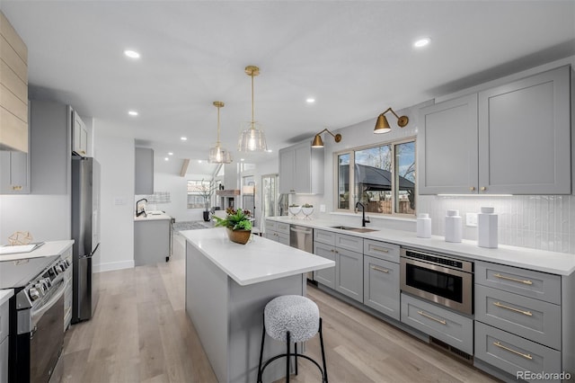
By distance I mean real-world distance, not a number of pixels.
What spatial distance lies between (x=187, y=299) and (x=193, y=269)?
0.56 m

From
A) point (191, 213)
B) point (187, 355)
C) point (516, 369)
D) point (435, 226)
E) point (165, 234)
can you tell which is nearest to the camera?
point (516, 369)

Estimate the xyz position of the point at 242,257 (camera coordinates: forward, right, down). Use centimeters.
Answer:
(192, -34, 49)

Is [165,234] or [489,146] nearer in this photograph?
[489,146]

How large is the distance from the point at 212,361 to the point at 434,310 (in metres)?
1.94

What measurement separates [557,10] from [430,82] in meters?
1.00

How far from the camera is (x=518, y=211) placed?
2299 millimetres

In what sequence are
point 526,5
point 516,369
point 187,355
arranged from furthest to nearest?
point 187,355 → point 516,369 → point 526,5

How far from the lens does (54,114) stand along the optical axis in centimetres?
256

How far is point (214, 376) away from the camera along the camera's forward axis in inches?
76.9

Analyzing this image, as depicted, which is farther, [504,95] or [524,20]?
[504,95]

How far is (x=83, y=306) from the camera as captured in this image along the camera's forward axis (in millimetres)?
2732

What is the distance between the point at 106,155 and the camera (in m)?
4.55

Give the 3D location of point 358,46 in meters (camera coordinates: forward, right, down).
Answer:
(1.86, 0.52, -1.05)

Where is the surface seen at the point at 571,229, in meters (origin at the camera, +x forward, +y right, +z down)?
(2.03, 2.23, 0.30)

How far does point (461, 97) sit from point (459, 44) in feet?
2.31

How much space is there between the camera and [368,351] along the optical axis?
2271 millimetres

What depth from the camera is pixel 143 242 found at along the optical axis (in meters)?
4.97

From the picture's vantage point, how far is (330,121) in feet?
12.6

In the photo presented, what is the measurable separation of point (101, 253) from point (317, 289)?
147 inches

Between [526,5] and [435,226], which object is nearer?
[526,5]

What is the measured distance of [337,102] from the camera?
3.02 m

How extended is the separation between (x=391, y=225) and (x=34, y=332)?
341 centimetres
